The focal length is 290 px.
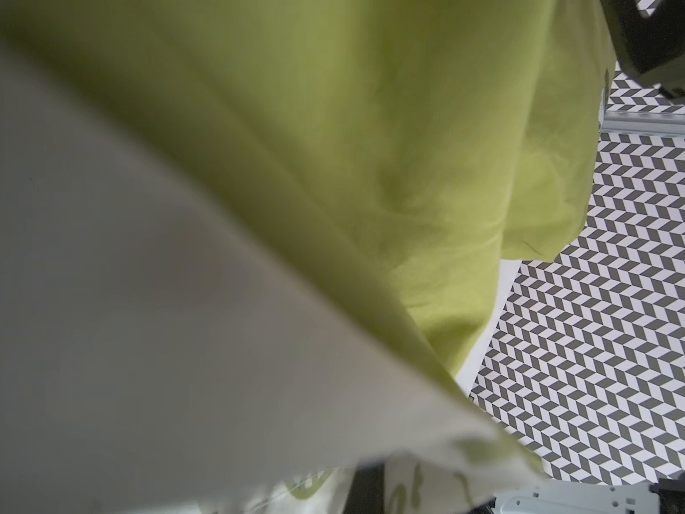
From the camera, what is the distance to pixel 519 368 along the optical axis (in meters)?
0.686

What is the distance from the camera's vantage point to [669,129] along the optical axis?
551 mm

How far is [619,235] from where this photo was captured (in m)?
0.606

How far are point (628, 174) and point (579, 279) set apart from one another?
249 mm

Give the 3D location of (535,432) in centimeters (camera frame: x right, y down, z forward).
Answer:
(46.6, 39.8, 62.8)

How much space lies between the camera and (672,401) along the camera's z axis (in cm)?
49.9

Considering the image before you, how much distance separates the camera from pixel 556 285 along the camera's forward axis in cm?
67.4

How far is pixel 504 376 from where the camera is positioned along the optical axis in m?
0.699

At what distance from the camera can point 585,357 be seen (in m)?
0.605

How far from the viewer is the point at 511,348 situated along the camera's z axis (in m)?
0.708

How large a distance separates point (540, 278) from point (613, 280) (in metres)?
0.147

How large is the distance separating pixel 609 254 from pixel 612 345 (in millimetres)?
197

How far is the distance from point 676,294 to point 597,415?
0.294 m

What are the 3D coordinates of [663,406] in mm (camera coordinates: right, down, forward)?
(662, 286, 506)

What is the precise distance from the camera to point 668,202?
555 mm

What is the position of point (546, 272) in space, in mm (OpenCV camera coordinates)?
(530, 37, 694)

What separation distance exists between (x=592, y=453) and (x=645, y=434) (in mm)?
109

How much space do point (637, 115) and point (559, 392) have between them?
2.025 feet
